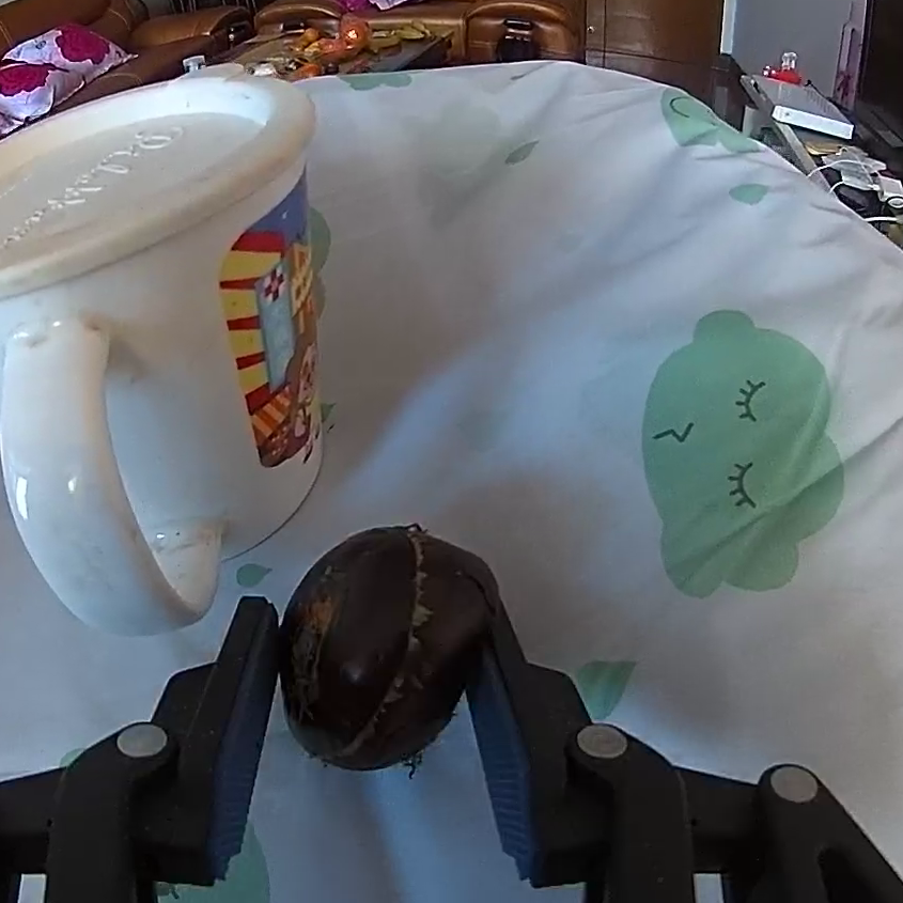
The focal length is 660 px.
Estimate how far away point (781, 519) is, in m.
0.108
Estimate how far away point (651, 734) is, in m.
0.103
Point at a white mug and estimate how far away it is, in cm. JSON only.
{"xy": [110, 277], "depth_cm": 9.2}
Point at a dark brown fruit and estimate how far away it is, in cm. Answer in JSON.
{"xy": [389, 619], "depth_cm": 9.6}
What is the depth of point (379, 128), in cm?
22.5
